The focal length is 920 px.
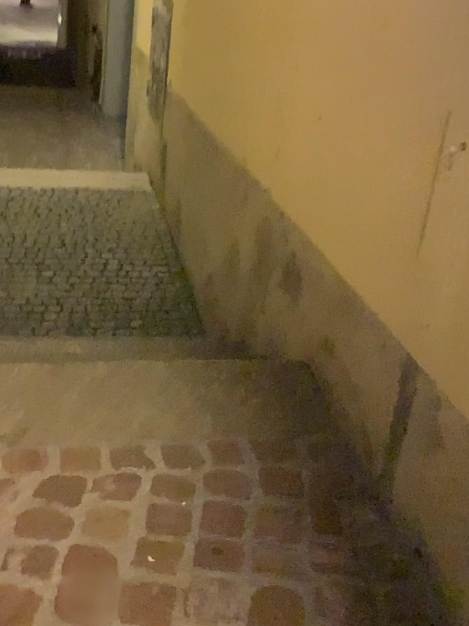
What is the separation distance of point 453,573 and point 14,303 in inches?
108

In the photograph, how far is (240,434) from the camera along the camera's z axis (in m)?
2.19

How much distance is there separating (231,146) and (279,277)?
0.79 metres

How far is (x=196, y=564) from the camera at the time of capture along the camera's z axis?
1.76 metres

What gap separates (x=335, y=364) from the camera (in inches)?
89.6

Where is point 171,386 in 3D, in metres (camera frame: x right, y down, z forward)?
(-0.16, 0.19, 2.38)

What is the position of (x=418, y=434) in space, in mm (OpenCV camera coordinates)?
(346, 226, 1801)

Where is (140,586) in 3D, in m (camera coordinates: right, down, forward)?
(-0.17, 0.49, 1.70)

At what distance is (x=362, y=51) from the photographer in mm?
2064

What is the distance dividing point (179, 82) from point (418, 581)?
3.19 meters

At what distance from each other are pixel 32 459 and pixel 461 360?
0.95 metres

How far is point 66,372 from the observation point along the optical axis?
2.42 metres

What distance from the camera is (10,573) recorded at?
66.7 inches

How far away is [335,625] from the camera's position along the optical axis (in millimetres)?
1656

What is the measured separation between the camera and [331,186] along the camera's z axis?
90.6 inches

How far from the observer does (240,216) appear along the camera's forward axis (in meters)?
3.22
